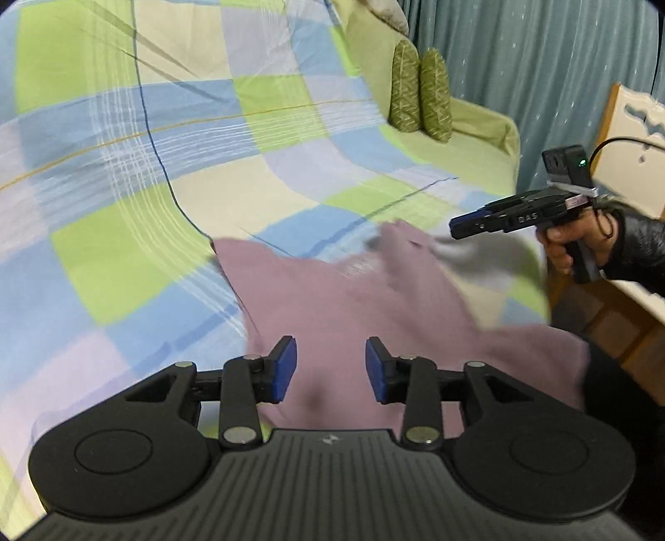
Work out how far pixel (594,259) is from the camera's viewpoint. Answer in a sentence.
The camera sees pixel (594,259) at a depth of 27.1 centimetres.
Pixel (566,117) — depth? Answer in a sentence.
Pixel (566,117) is at a depth of 110.2 centimetres.
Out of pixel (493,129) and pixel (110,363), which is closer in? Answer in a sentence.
Of pixel (493,129) and pixel (110,363), the camera is closer to pixel (110,363).
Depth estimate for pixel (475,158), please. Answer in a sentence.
The camera sees pixel (475,158) at a depth of 99.1 centimetres.
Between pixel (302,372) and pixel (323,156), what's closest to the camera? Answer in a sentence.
Of pixel (302,372) and pixel (323,156), nearest the camera position is pixel (302,372).
